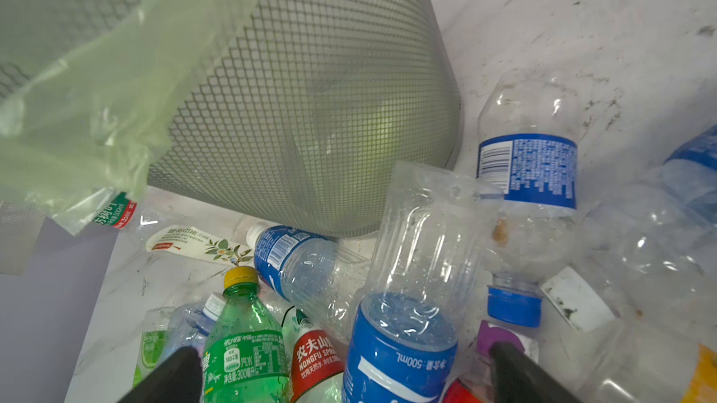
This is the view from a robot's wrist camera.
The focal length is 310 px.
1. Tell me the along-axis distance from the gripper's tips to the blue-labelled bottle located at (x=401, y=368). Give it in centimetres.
5.3
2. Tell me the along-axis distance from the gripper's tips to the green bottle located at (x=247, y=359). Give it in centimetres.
8.6
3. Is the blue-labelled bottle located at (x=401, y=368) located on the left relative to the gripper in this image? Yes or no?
No
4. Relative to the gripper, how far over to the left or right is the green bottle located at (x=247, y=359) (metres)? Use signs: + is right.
-0.067
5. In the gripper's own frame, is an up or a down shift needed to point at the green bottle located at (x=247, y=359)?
down
